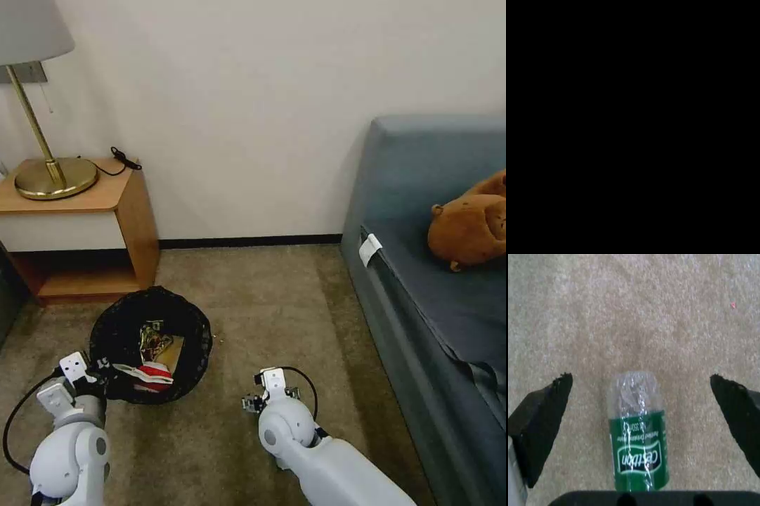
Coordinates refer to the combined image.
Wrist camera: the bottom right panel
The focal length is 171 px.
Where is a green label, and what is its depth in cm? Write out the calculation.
Location: (639, 439)
Opposite edges: (613, 454), (666, 449)
Size in the image = √((666 − 613)² + (454 − 449)²) = 53 px
Real size ≈ 5.4 cm
Distance from the camera = focal length × real size ÷ size in the image = 171 × 5.4 ÷ 53 = 17.4 cm
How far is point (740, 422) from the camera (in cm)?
9.5
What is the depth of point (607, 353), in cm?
23.6
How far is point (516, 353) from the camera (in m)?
0.227
